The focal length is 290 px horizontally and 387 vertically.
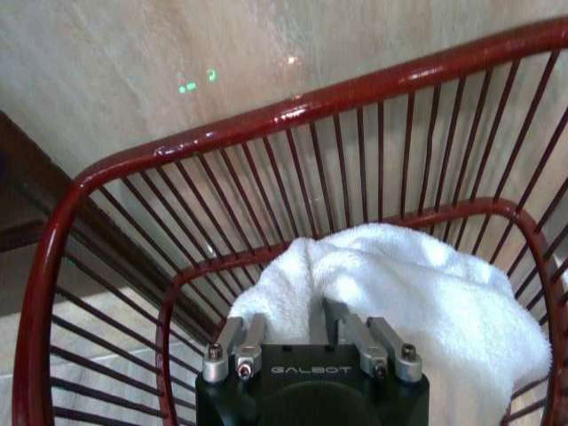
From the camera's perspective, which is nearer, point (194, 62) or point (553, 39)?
point (553, 39)

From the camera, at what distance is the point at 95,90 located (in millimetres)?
239

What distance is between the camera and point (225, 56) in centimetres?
22.0

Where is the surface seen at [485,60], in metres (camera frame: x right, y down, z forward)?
(0.129, -0.077, 0.186)

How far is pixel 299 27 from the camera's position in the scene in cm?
20.8

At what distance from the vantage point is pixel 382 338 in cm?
14.6

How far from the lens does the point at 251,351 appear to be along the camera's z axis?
0.13 metres

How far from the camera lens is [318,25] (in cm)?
20.8

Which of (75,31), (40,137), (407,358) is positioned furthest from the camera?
(40,137)

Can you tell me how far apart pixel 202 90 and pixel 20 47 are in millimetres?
136

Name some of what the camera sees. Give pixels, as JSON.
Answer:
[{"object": "white cloth", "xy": [417, 301]}]

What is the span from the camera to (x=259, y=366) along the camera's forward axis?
0.429ft

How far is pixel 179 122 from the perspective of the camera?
10.00 inches

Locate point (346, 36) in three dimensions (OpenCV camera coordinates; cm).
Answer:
(4.4, -10.0, 21.2)

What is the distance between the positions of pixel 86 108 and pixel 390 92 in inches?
9.87

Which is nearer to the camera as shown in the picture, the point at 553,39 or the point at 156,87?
the point at 553,39

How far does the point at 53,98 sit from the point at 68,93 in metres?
0.02

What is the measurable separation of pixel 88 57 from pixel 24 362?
167 mm
